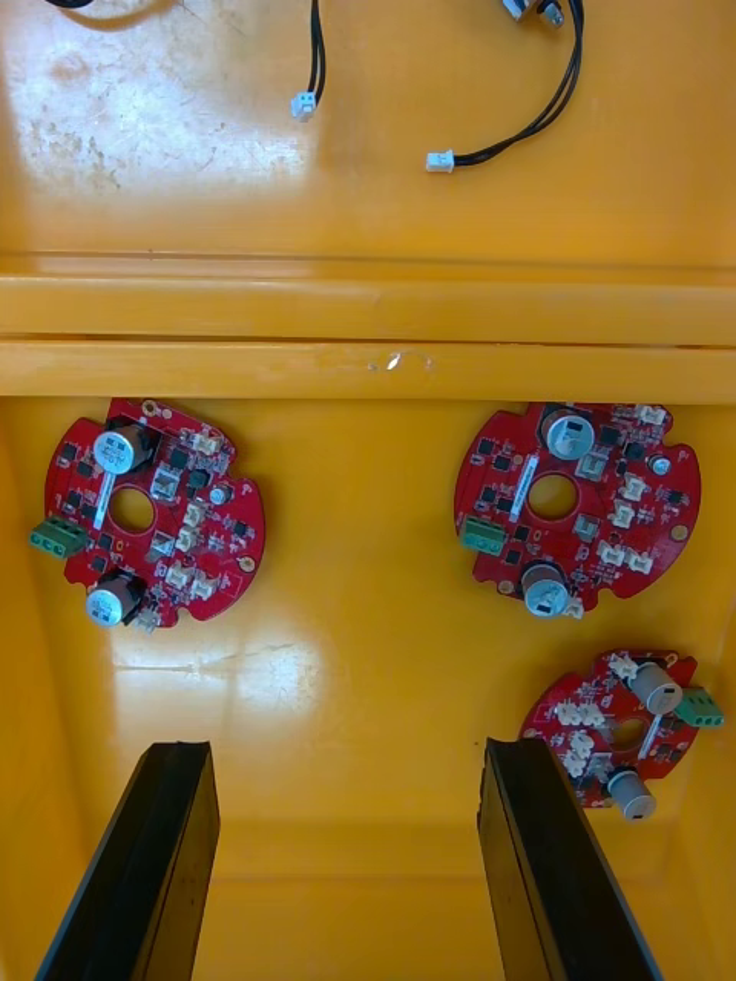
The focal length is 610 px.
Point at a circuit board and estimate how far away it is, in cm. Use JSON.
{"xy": [192, 554], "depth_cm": 23.6}
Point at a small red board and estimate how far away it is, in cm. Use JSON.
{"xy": [614, 699], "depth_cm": 26.2}
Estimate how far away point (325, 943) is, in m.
0.289
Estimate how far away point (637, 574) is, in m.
0.237
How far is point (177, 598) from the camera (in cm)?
24.3
